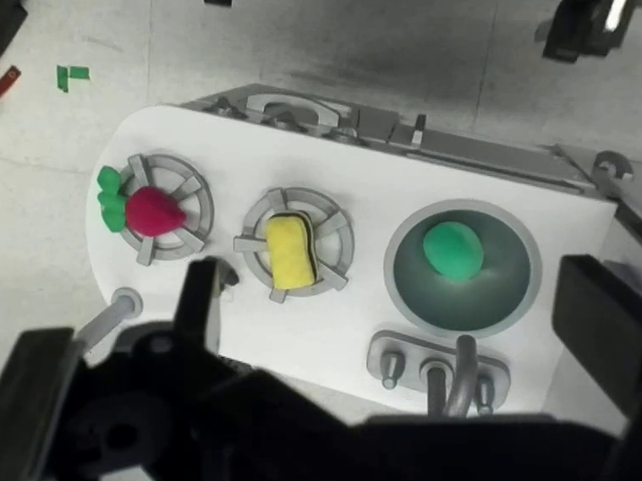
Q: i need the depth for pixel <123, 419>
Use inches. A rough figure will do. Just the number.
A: 4
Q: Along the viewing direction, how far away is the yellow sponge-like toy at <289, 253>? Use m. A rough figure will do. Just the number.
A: 0.66
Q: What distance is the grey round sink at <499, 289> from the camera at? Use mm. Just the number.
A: 685
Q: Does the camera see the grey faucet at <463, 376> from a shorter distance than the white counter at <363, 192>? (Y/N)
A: Y
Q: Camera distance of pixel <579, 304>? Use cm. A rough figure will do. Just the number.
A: 15
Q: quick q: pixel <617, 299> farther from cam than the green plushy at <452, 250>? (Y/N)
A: N
